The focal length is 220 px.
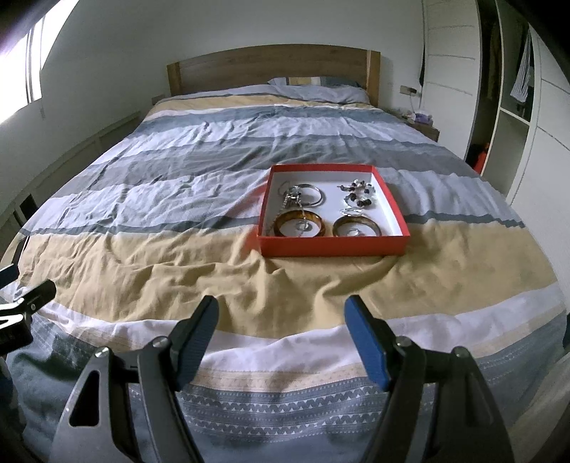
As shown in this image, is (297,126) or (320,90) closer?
(297,126)

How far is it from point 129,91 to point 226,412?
7.792 ft

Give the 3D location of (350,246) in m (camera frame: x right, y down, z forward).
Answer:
(0.086, 0.009, 0.267)

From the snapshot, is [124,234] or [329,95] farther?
[329,95]

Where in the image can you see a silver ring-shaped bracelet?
(305, 195)

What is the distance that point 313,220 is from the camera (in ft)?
1.102

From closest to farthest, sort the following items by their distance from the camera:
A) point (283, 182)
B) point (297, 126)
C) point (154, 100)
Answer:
1. point (283, 182)
2. point (297, 126)
3. point (154, 100)

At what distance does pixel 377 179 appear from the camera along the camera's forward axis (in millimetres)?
371

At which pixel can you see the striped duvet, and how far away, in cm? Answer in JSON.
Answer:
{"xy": [214, 199], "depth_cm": 38.2}

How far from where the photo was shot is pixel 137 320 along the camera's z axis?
0.661ft

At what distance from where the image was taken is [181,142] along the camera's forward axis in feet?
2.268

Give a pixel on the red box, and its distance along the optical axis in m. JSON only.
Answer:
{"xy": [333, 246], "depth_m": 0.268}

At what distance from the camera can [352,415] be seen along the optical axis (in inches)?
4.65

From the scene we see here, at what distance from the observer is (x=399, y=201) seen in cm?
35.8

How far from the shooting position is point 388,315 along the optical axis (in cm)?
20.2

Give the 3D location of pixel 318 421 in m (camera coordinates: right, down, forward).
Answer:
(0.030, 0.146, 0.128)

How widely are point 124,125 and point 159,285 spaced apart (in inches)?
82.78

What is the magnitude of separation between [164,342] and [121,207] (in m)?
0.468

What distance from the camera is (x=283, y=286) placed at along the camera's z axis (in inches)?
9.36

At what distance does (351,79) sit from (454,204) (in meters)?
1.640
